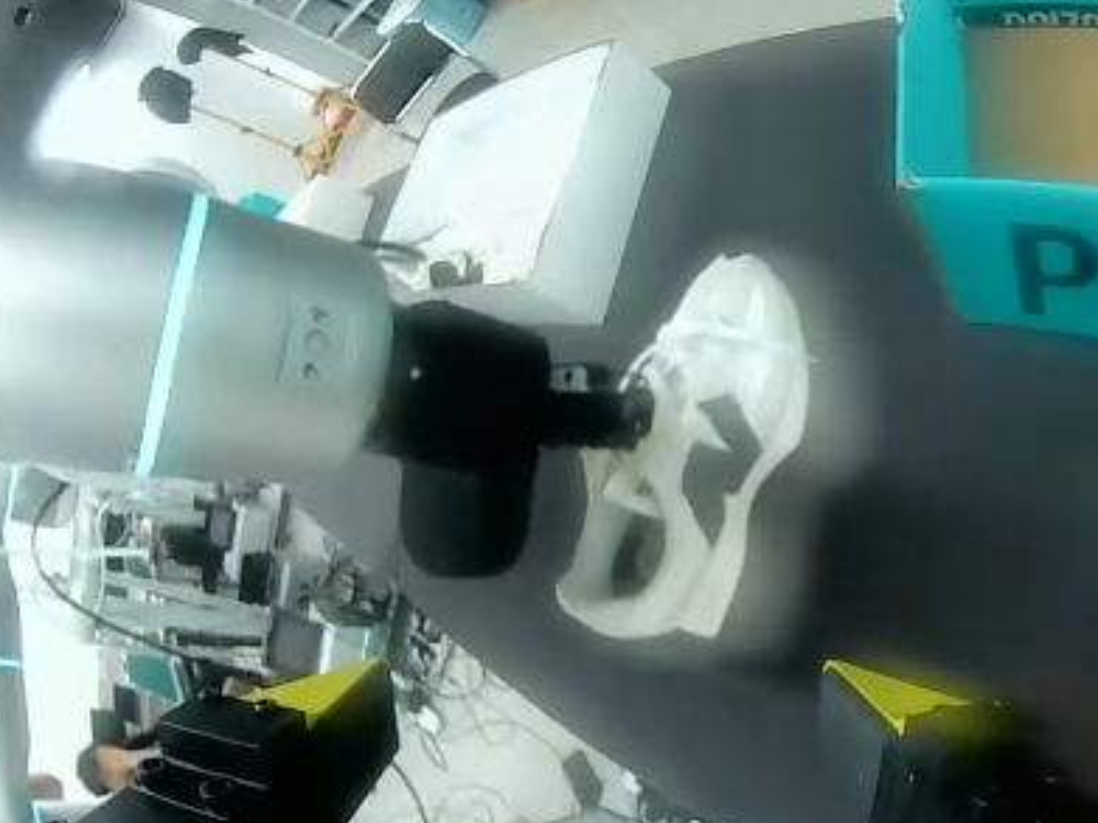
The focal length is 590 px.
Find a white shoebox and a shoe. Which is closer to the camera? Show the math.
White shoebox: at (523, 183), depth ≈ 62.5 cm
Shoe: at (666, 526), depth ≈ 37.8 cm
Depths: 37.8 < 62.5
Closer to the camera: shoe
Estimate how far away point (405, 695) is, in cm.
195.3
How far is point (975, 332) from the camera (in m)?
0.334
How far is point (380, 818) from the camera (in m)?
1.999
